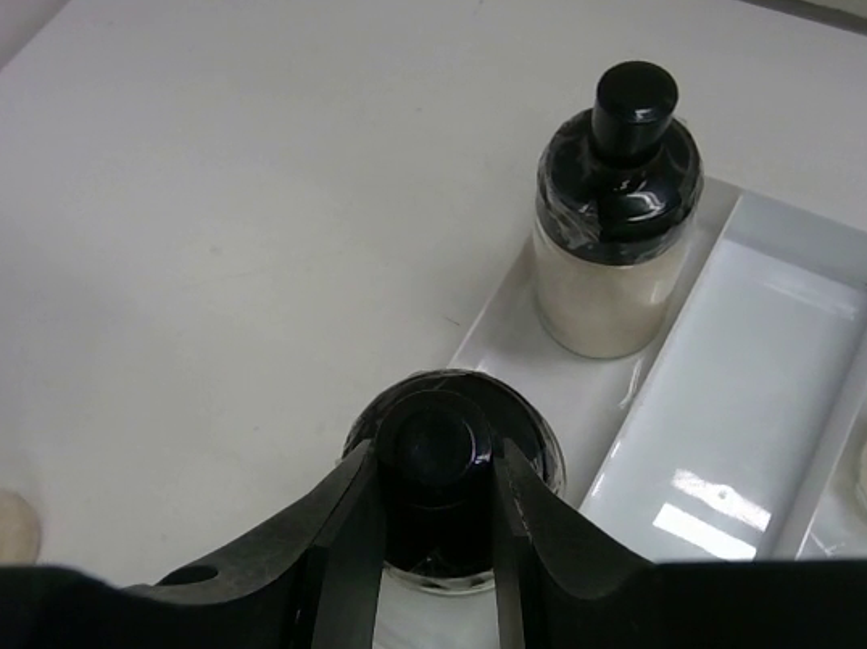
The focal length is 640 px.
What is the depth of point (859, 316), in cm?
30.5
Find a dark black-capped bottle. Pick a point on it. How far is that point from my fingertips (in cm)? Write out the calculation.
Where the fingertips would meet: pixel (440, 452), depth ≈ 14.9 cm
Dark black-capped bottle: pixel (622, 168), depth ≈ 21.2 cm
Ahead = object depth − fingertip depth = 21.2 − 14.9 = 6.3 cm
Right of the fingertips ≈ 5.9 cm
Down from the fingertips ≈ -8.7 cm
Straight-line distance = √(ahead² + right² + down²) = √(6.3² + 5.9² + (-8.7)²) = 12.3 cm
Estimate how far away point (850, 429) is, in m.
0.27
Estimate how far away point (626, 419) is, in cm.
29.2
